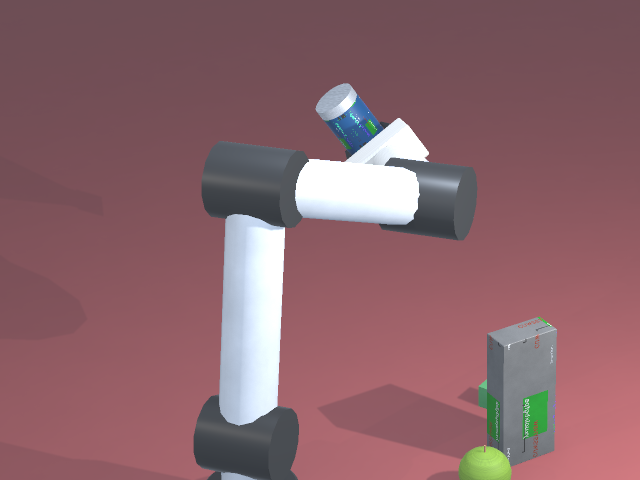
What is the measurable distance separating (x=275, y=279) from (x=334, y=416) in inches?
15.03

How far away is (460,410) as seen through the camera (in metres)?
2.354

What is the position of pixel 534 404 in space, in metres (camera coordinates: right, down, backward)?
(0.290, 0.223, -2.197)

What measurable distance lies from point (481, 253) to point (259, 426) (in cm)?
83.2

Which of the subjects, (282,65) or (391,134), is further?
(282,65)

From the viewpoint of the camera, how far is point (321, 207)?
2043 mm

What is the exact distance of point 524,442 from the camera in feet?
7.271

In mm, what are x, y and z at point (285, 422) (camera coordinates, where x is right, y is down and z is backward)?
(-44, 235, -2094)

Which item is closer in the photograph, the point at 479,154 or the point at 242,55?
the point at 479,154

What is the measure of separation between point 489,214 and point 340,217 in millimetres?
899

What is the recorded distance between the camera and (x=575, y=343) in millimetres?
2507

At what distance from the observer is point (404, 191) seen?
2079 millimetres

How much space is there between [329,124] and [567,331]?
1.724 feet

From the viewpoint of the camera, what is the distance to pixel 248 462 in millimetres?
2070

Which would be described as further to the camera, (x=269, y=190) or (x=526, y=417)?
(x=526, y=417)

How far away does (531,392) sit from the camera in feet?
7.172

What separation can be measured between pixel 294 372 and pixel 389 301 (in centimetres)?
25.9

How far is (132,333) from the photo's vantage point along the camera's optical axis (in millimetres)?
2600

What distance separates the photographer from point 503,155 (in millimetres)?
3151

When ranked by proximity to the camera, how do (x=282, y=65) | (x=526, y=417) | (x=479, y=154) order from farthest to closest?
(x=282, y=65) > (x=479, y=154) > (x=526, y=417)

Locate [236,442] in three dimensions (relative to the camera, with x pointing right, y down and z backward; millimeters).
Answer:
(-106, 258, -2071)

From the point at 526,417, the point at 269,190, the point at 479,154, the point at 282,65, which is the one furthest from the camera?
the point at 282,65

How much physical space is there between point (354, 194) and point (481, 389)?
1.457ft
